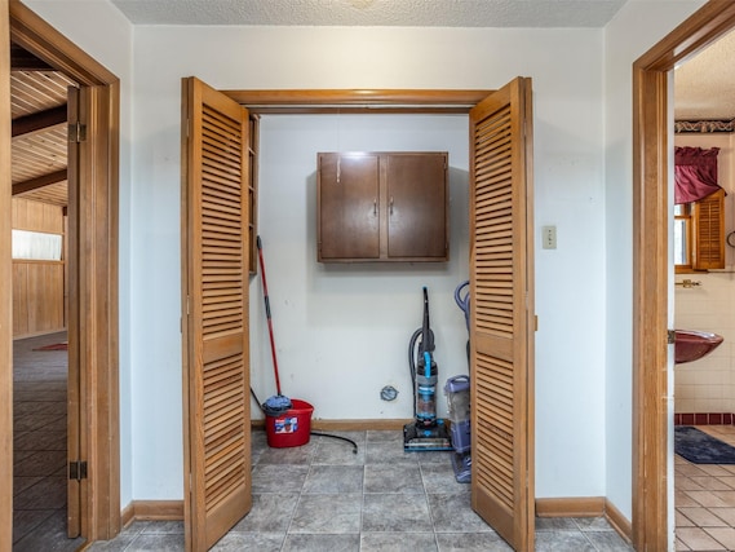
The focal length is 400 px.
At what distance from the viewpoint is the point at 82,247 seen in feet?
5.99

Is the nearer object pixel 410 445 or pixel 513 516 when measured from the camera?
pixel 513 516

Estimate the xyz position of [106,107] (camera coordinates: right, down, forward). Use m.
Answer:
(-1.19, -0.77, 1.87)

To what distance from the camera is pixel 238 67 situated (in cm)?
200

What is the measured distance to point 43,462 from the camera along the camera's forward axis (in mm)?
2696

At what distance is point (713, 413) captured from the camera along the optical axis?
3.02 meters

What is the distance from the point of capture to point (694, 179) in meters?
2.95

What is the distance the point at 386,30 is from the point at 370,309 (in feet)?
6.15

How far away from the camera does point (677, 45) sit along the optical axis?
56.9 inches

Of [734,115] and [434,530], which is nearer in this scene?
[434,530]

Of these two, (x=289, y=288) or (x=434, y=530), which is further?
(x=289, y=288)

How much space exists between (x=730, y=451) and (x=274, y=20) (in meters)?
3.81

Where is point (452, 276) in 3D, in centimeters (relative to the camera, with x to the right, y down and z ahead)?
(67, 0, 307)

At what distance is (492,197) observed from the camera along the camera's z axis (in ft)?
5.91

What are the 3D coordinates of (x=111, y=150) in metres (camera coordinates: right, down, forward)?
(-1.17, -0.58, 1.88)

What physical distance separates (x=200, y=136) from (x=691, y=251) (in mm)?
3505

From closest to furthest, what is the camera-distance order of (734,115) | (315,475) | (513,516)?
1. (513,516)
2. (315,475)
3. (734,115)

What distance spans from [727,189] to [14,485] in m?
5.22

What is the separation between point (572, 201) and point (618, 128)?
0.37 meters

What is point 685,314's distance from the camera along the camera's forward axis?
3008 millimetres

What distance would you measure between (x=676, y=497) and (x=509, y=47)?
8.34ft

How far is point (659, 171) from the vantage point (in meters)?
1.60

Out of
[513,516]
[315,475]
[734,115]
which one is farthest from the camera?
[734,115]
